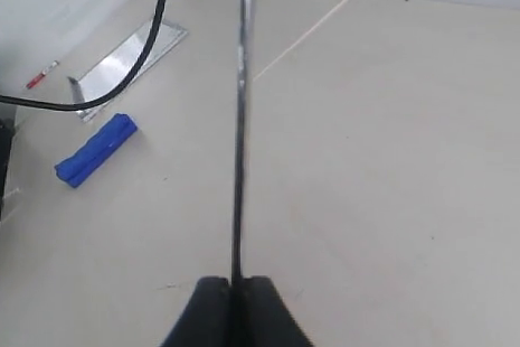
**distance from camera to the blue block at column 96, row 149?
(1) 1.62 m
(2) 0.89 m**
2

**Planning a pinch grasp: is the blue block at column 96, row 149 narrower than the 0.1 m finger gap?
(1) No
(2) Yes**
2

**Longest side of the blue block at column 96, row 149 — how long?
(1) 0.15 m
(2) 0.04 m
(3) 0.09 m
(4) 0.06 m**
1

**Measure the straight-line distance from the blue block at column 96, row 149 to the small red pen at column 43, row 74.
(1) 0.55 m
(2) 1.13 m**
2

